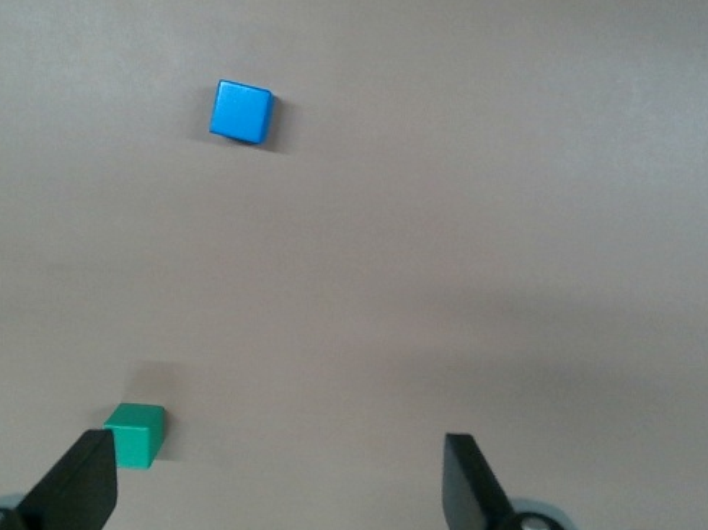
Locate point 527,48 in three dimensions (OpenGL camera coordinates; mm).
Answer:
(172, 217, -556)

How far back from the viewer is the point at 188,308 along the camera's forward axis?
59.8 centimetres

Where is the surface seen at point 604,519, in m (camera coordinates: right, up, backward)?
(0.292, -0.297, -0.676)

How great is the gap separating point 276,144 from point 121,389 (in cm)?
32.3

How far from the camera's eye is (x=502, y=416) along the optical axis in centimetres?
64.2

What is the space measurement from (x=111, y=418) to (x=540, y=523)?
57.7 centimetres

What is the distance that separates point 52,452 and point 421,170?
0.53 m

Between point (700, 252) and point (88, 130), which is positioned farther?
point (700, 252)

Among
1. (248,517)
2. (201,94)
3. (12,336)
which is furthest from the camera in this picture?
(248,517)

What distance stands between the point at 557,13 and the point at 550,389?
1.303 feet

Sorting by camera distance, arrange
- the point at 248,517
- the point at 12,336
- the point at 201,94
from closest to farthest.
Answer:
the point at 201,94 < the point at 12,336 < the point at 248,517

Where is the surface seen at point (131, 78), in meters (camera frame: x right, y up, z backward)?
(-0.224, 0.189, -0.543)

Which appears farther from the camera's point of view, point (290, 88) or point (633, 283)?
point (633, 283)

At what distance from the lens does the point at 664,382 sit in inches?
25.26

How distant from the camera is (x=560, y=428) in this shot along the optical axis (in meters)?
0.65

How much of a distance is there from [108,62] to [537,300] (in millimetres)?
510

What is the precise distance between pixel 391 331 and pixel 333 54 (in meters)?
0.30

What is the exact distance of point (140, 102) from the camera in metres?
0.55

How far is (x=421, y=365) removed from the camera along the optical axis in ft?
2.05

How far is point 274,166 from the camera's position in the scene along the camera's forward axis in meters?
0.57

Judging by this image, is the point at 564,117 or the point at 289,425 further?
the point at 289,425

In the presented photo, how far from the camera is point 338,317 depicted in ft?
2.00

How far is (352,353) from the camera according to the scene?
618mm
